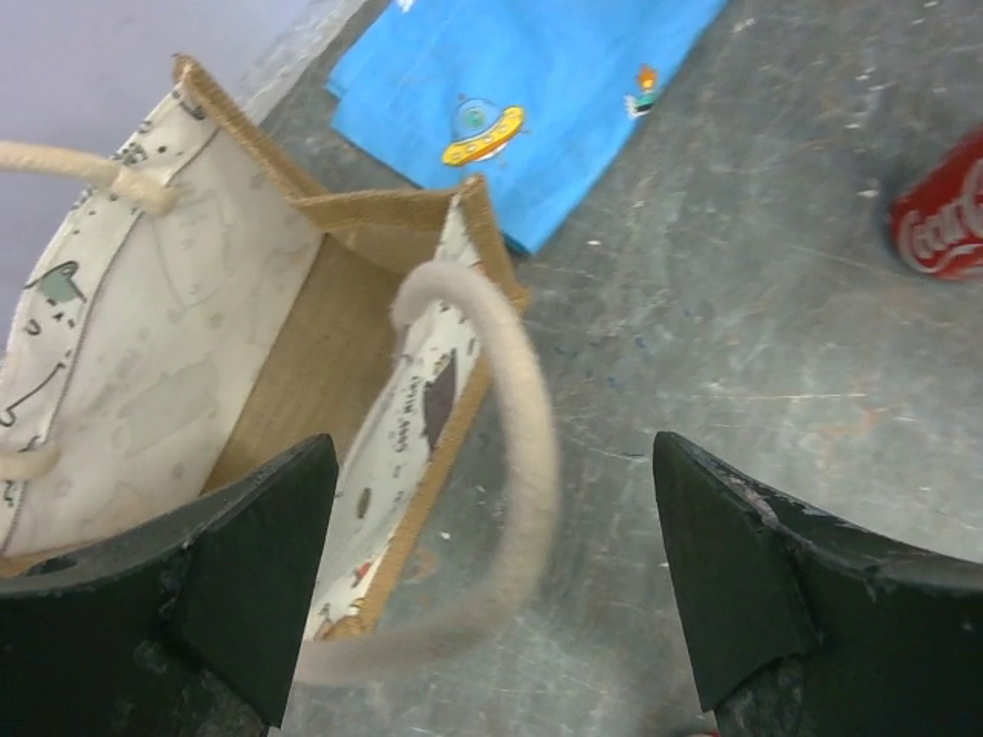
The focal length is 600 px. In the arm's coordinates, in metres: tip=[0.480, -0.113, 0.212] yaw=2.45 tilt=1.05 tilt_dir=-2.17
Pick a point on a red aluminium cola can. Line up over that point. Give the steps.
Red aluminium cola can: at (937, 221)
Going straight down, the gripper lands at: (552, 458)
Error right in the image ≈ 0.194 m
Error up in the image ≈ 0.111 m
Image right, in the arm's axes = (cos(yaw), sin(yaw)) = (cos(2.45), sin(2.45)) = (-0.770, 0.638)
Image up, in the arm's axes = (-sin(yaw), cos(yaw)) = (-0.638, -0.770)
Move = error right * image right + error up * image up = 0.194 * (-0.770, 0.638) + 0.111 * (-0.638, -0.770) = (-0.220, 0.038) m
Target = tip + move = (0.480, -0.113) + (-0.220, 0.038) = (0.260, -0.075) m
Length of the move = sqrt((-0.220)^2 + 0.038^2) = 0.223 m
Lined up before the move (within 0.02 m)? 0.223 >= 0.02, so no
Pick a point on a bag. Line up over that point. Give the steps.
Bag: at (203, 329)
Going straight down, the gripper lands at: (552, 458)
Error right in the image ≈ -0.173 m
Error up in the image ≈ 0.066 m
Image right, in the arm's axes = (cos(yaw), sin(yaw)) = (cos(2.45), sin(2.45)) = (-0.770, 0.638)
Image up, in the arm's axes = (-sin(yaw), cos(yaw)) = (-0.638, -0.770)
Move = error right * image right + error up * image up = -0.173 * (-0.770, 0.638) + 0.066 * (-0.638, -0.770) = (0.091, -0.161) m
Target = tip + move = (0.480, -0.113) + (0.091, -0.161) = (0.571, -0.274) m
Length of the move = sqrt(0.091^2 + (-0.161)^2) = 0.185 m
Lined up before the move (within 0.02 m)? 0.185 >= 0.02, so no
